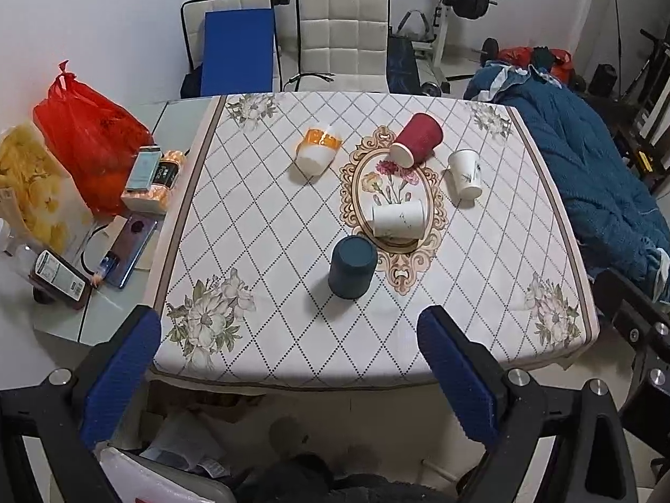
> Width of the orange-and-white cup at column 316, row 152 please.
7.0 centimetres.
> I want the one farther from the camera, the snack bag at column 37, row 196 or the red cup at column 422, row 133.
The red cup.
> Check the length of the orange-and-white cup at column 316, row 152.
11.1 centimetres.
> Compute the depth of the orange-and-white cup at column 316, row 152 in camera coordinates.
61.5 centimetres.
